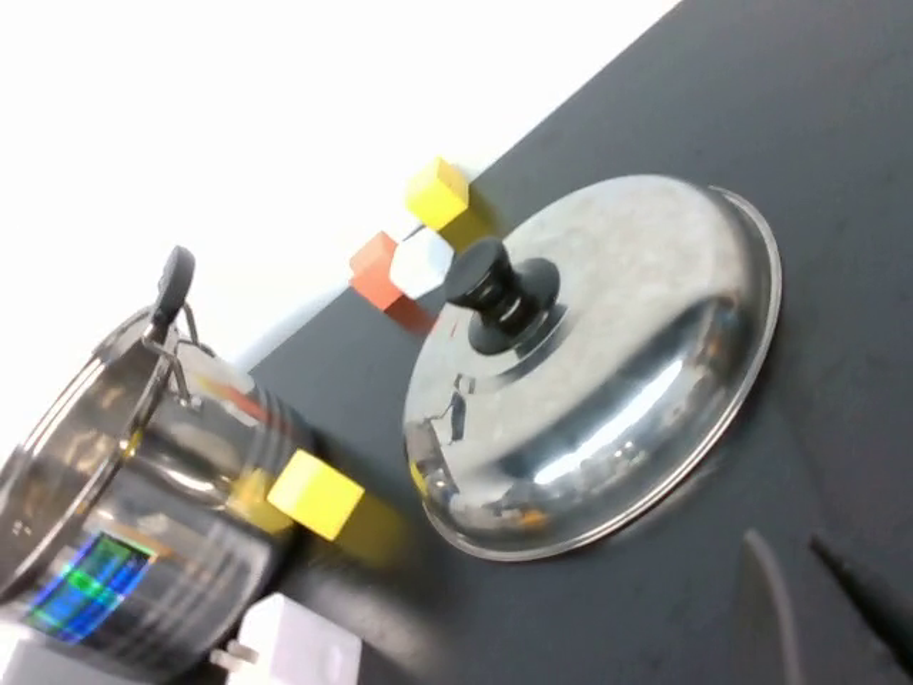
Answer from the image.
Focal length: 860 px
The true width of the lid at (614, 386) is 0.134 m.
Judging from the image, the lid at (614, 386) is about 0.210 m long.
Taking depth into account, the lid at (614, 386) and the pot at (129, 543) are 0.283 m apart.
